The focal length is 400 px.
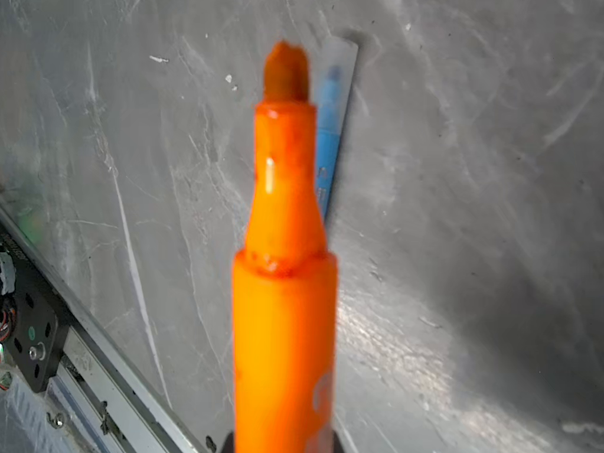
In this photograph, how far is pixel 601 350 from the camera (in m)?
0.13

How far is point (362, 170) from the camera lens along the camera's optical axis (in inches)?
6.72

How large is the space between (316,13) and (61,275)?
0.26 metres

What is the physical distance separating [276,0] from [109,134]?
0.485ft

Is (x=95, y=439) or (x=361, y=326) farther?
(x=95, y=439)

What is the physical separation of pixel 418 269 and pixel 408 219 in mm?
19

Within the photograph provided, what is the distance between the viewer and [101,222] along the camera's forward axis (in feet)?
0.89

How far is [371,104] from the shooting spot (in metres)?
0.17

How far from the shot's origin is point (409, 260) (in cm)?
16.0

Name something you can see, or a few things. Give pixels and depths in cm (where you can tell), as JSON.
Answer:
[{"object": "blue pen", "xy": [329, 127], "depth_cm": 17.0}, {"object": "orange pen", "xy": [284, 312]}]

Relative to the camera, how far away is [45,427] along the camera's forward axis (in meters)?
0.30

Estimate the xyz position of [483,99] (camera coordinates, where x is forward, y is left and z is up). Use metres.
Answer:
(0.147, -0.065, 0.043)

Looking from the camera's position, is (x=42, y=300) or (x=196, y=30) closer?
(x=196, y=30)

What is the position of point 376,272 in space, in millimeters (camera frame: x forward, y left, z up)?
(167, -31, -18)

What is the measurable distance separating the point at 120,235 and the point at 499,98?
228 millimetres

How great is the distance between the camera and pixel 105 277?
26.9cm

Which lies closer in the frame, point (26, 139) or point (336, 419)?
point (336, 419)

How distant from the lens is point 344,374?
17.4cm
